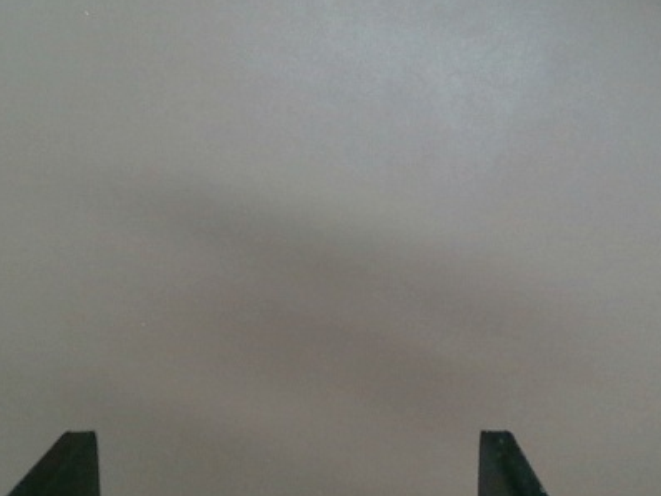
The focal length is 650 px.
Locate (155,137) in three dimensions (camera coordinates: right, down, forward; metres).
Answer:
(-0.156, -0.099, 0.569)

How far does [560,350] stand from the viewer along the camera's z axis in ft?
1.866

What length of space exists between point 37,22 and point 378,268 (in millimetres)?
375

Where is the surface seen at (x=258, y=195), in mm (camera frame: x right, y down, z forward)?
(-63, -47, 570)

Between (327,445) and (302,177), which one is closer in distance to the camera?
(302,177)

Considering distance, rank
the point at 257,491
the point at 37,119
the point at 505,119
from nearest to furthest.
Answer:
1. the point at 505,119
2. the point at 37,119
3. the point at 257,491

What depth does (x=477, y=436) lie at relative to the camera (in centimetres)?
58.9

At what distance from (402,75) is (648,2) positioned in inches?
8.24

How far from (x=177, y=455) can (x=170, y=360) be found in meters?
0.092

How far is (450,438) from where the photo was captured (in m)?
0.592

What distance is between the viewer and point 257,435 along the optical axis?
1.995 ft

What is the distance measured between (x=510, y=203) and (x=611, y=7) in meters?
0.182

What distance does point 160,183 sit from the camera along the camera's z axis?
1.890ft

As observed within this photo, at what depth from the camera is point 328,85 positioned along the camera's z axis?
54.8cm

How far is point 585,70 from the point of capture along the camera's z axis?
526mm

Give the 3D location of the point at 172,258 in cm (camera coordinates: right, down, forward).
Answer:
(-14.3, 0.9, 58.7)

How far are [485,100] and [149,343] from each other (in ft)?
1.220

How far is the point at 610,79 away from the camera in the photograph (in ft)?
1.725

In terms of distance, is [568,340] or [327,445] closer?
[568,340]

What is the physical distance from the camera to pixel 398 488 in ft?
1.983

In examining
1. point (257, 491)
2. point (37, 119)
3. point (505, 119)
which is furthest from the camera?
point (257, 491)

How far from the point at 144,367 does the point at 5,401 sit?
0.144m

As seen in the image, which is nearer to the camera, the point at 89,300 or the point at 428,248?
the point at 428,248
